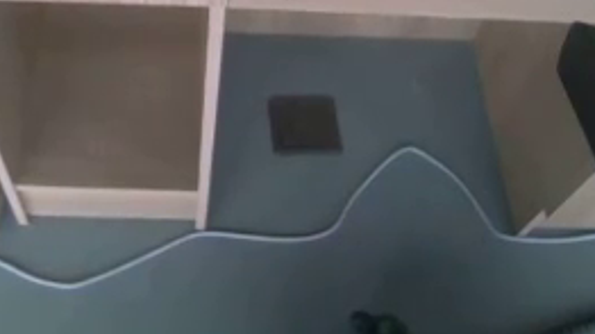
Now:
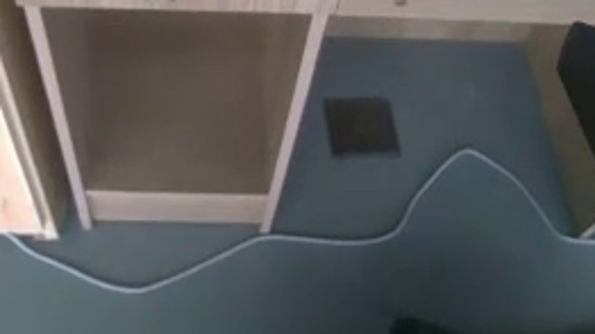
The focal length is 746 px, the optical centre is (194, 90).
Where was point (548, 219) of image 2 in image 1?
[487, 217]
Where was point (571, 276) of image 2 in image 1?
[506, 273]
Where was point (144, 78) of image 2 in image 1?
[79, 74]
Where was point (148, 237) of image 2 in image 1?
[83, 233]
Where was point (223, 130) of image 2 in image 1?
[156, 126]
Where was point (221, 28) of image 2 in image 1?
[160, 25]
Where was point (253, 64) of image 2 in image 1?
[189, 61]
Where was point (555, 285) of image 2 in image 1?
[489, 282]
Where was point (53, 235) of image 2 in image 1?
out of view
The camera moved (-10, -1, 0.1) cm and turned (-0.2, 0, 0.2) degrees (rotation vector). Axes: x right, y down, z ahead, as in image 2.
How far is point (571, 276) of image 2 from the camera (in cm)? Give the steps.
Match in image 1: (506, 273)
Lens distortion: small
With the camera's turn undone = (506, 273) rotated by (0.2, 0, -0.2) degrees = (506, 269)
Shift in x = 506 − 571 = -65 px
Pixels from centre = 506 − 194 = 312 px
Depth = (focal length × move right − pixels from centre × move ahead) / shift = (746 × (-10) − 312 × 0.1) / (-65) = (-7460 − 31.2) / (-65) = -7491.2 / (-65) = 115.2 cm
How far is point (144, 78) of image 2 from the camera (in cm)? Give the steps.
Match in image 1: (79, 74)
Lens distortion: small
With the camera's turn undone = (79, 74) rotated by (0.2, 0, -0.2) degrees = (79, 72)
Shift in x = 79 − 144 = -65 px
Pixels from centre = 79 − 194 = -115 px
Depth = (focal length × move right − pixels from centre × move ahead) / shift = (746 × (-10) − (-115) × 0.1) / (-65) = (-7460 − (-11.5)) / (-65) = -7448.5 / (-65) = 114.6 cm
